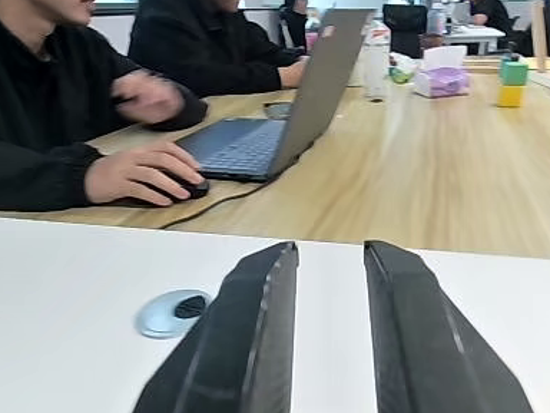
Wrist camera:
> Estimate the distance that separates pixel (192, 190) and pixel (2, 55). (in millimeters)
474
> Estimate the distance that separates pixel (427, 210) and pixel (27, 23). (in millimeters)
775
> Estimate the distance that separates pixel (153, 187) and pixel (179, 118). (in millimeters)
407
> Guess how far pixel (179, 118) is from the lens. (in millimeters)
988
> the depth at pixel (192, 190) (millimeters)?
626
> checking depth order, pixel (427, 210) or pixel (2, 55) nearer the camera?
pixel (427, 210)
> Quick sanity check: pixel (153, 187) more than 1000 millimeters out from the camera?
Nope.
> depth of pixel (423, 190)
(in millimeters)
580
